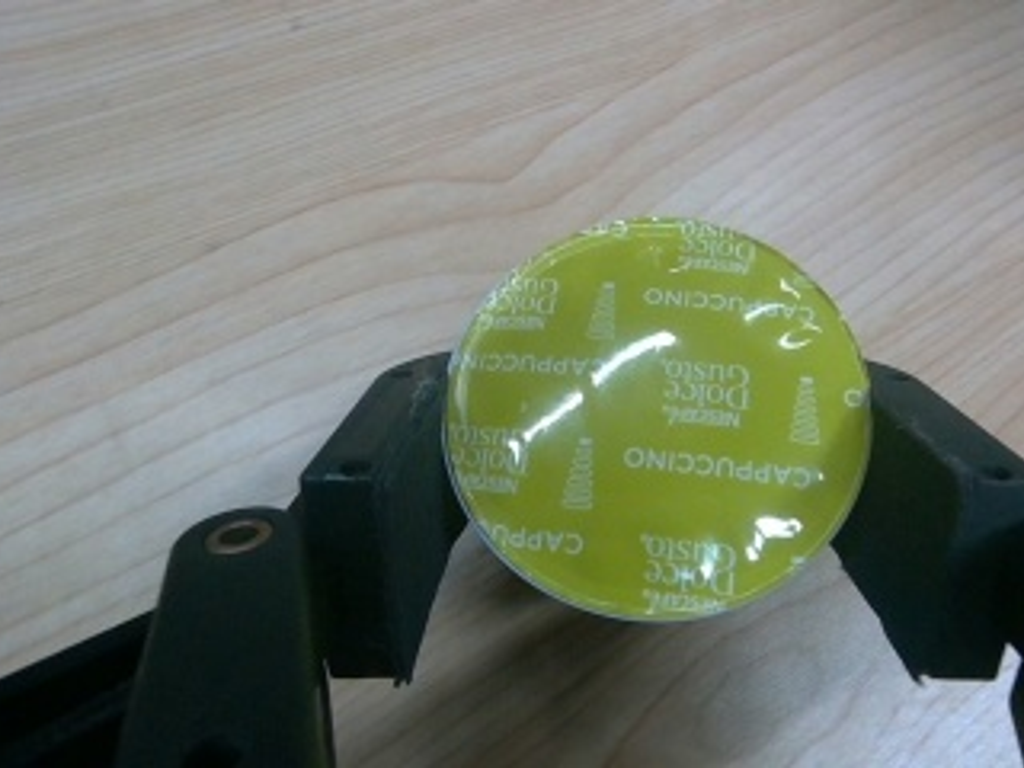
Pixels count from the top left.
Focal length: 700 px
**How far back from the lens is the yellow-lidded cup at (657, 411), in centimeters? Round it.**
I'd say 8 cm.

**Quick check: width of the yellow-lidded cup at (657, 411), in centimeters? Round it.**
I'd put it at 5 cm.

